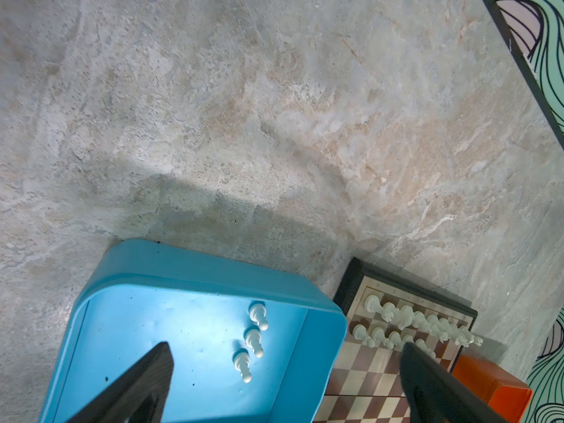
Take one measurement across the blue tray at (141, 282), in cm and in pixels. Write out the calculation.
Real size ≈ 18.6 cm
Opposite edges: (67, 326), (326, 384)
Size in the image = √((326 - 67)² + (384 - 326)²) = 265 px
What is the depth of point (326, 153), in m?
0.221
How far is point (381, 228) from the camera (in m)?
0.272
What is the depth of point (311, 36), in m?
0.192
